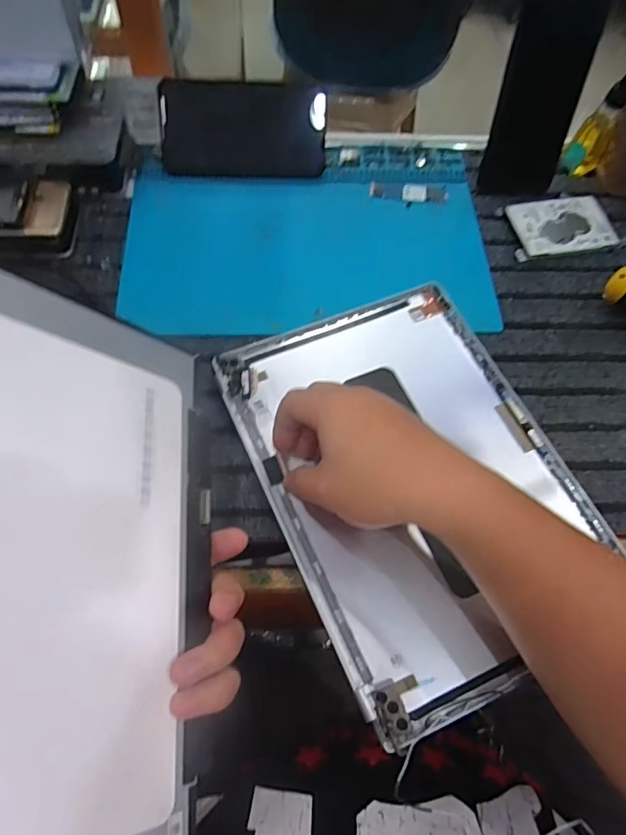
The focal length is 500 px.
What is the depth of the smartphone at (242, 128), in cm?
49.9
